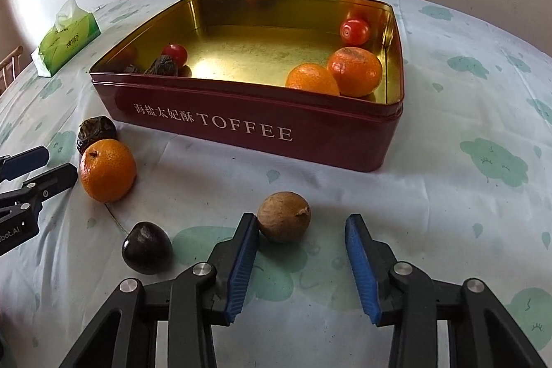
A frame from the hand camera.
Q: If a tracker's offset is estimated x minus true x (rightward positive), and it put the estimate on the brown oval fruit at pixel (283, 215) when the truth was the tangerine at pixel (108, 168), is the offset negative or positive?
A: positive
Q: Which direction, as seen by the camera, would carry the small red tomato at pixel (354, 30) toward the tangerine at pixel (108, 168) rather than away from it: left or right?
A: left
